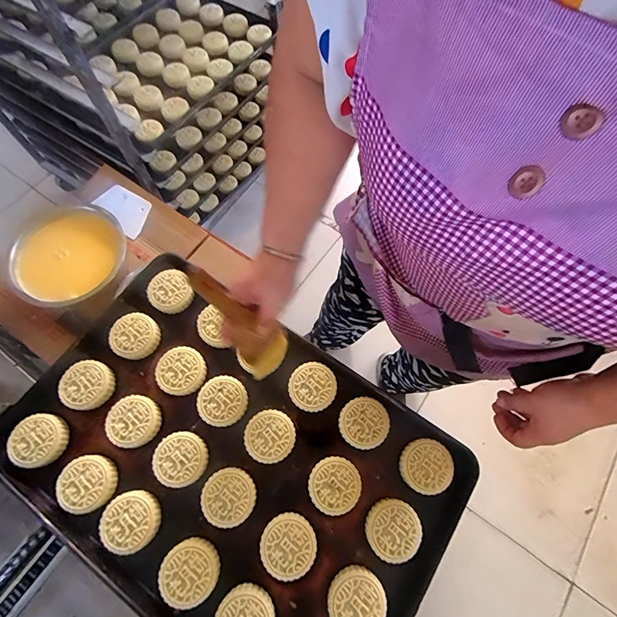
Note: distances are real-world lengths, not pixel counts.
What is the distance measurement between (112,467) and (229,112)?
100.8cm

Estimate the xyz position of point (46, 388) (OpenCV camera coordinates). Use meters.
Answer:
(-0.387, 0.118, 0.530)

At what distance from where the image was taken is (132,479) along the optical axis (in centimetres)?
50.8

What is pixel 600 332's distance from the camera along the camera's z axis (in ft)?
0.698

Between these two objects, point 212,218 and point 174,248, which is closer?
point 174,248

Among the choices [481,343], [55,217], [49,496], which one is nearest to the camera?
[481,343]

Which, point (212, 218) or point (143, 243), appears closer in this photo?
point (143, 243)

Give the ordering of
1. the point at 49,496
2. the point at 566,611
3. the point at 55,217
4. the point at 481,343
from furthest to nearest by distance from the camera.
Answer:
the point at 566,611 > the point at 55,217 > the point at 49,496 > the point at 481,343

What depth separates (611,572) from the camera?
102.3 centimetres

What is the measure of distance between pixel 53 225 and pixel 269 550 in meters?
0.738

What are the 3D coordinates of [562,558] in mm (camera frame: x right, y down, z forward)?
(751, 738, 1056)

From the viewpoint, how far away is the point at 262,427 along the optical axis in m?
0.512

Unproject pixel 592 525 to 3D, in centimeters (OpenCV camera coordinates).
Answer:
(86.0, 65.6, 108.4)

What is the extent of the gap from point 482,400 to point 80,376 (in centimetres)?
114.9

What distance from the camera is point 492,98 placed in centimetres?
17.8

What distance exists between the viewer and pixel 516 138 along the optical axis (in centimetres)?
18.0

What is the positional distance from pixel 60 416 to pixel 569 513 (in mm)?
1386

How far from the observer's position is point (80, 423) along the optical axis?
537 mm

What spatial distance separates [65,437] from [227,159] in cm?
100.2

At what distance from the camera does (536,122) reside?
17.2cm

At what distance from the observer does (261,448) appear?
50.2 centimetres

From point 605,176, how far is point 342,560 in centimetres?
51.6

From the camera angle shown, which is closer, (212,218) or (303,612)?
(303,612)
